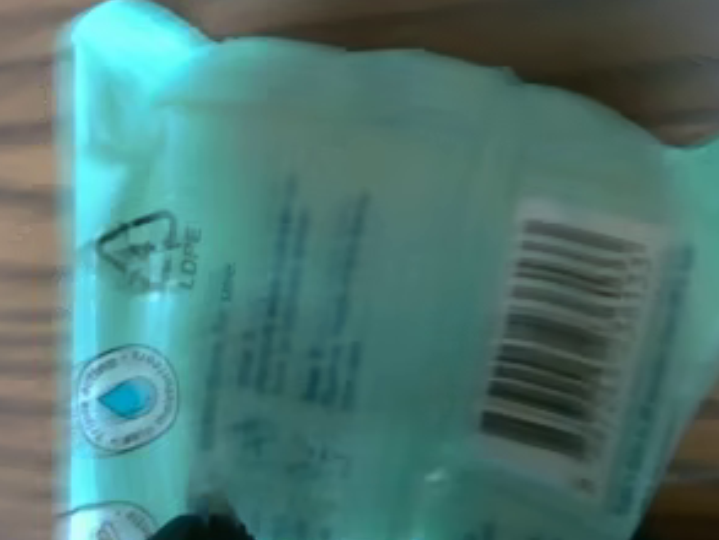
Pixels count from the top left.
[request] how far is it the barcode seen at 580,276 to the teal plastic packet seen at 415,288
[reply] 1.7 cm
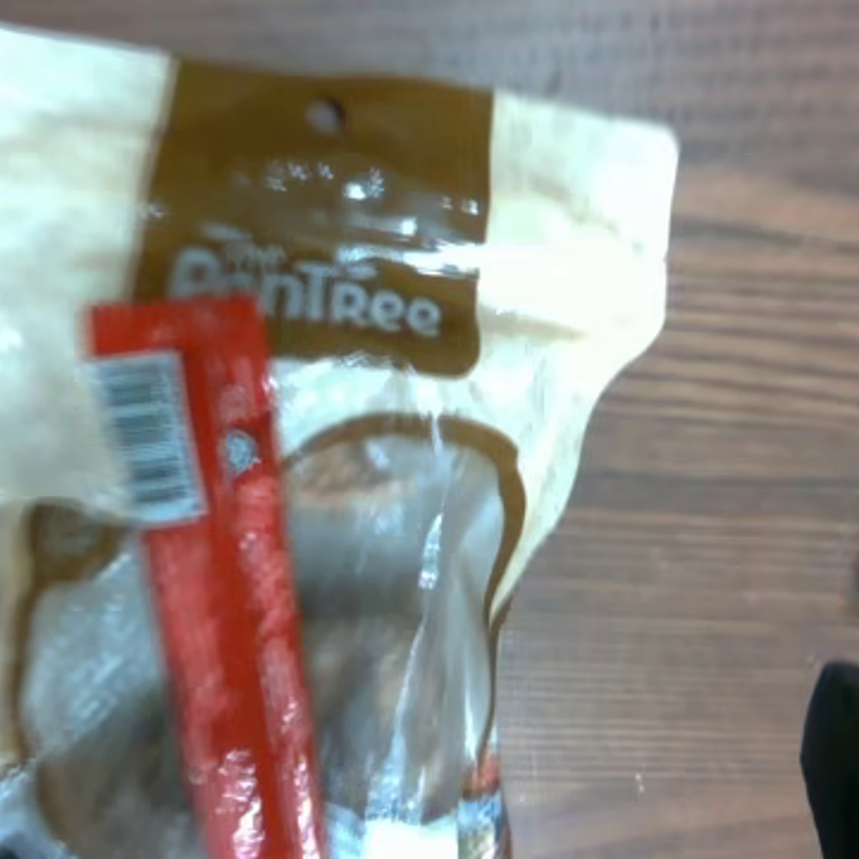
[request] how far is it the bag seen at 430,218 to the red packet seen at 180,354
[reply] 6.0 cm
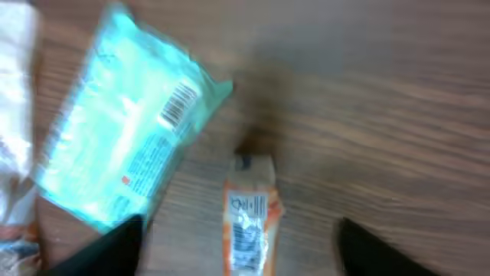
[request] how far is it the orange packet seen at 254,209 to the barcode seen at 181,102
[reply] 7.3 cm
